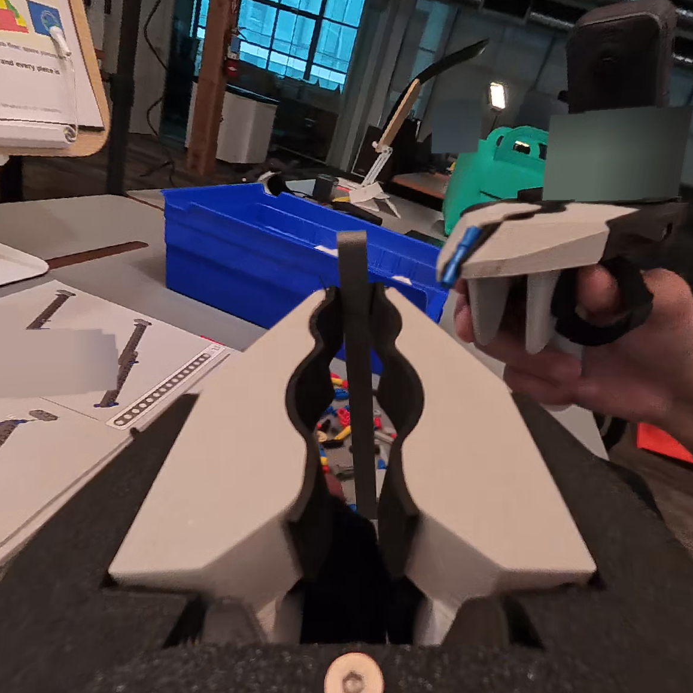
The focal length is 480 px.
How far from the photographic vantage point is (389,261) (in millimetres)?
636

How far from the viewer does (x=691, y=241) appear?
1122 mm

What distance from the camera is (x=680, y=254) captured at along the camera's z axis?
113.3 centimetres

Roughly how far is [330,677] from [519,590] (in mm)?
27

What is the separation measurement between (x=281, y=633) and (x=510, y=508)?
3.11 inches

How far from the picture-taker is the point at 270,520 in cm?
7.1

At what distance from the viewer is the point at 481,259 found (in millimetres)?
156

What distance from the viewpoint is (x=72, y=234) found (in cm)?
58.6

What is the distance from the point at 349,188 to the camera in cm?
164.7

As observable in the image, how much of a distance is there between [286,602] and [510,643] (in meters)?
0.074

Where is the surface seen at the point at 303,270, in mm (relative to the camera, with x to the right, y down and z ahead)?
(-40, -73, 461)

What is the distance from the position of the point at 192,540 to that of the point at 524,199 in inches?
9.35

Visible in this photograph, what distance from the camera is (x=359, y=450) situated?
169mm

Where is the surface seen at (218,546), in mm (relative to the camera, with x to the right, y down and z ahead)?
(-18, 28, 68)

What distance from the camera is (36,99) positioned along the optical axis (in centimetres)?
40.4

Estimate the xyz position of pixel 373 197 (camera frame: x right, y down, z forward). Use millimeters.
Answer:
(83, -452, 1461)
